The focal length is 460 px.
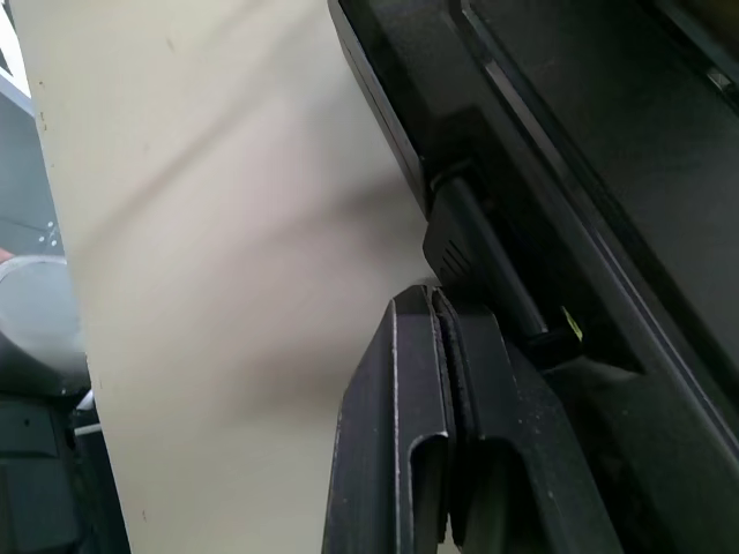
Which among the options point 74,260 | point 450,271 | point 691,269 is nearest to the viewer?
point 691,269

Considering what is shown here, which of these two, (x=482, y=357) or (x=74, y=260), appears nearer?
(x=482, y=357)

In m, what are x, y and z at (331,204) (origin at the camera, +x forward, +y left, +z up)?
(0.120, 0.008, 0.019)

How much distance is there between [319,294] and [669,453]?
0.08m

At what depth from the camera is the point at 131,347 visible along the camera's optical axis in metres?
0.12

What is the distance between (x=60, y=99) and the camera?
16.2cm

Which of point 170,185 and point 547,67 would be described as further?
point 170,185

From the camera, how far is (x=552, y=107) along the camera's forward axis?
0.08 m

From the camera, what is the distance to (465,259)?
0.277 feet

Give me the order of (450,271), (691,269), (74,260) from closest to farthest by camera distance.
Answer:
(691,269) < (450,271) < (74,260)

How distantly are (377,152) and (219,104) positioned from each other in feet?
0.19

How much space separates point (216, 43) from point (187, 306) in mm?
94

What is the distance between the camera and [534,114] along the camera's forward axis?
3.08 inches

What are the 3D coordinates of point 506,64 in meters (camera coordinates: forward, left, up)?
(0.083, -0.026, 0.039)

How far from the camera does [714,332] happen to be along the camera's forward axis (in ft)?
0.20

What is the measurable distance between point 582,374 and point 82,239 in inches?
5.46

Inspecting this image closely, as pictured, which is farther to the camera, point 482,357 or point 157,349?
point 157,349

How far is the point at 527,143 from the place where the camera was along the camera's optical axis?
0.08 meters

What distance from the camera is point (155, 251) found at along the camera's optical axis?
129mm

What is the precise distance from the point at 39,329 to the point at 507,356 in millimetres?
287

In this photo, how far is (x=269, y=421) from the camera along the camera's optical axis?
0.10 m

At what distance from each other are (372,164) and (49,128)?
0.12 m

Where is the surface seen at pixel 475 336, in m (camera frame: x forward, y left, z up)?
(0.073, -0.018, -0.010)
